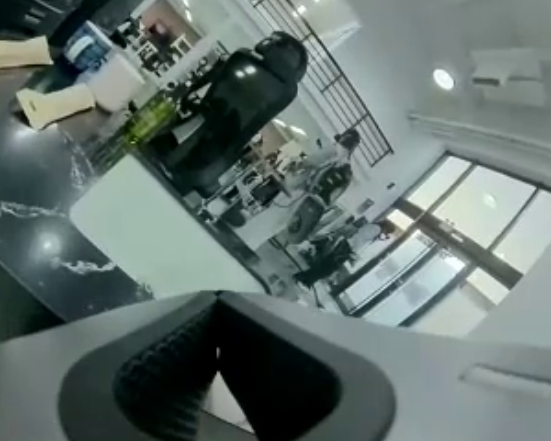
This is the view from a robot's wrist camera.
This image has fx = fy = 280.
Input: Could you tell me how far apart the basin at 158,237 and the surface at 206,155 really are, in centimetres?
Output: 66.0 cm or so.
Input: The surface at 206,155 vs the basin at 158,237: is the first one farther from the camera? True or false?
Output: true
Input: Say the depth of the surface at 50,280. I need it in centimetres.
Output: Somewhere near 15.9 cm.
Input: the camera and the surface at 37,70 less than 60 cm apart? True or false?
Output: true
